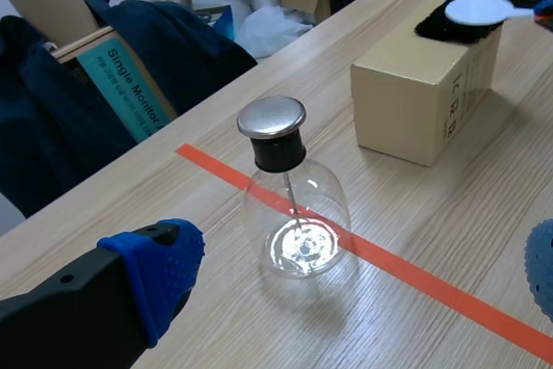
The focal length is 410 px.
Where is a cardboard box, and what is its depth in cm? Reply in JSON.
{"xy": [422, 93], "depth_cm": 38.9}
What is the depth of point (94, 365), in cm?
7.7
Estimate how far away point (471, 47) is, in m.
0.408
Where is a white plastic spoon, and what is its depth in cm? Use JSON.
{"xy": [485, 9], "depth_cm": 43.0}
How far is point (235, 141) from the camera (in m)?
0.529
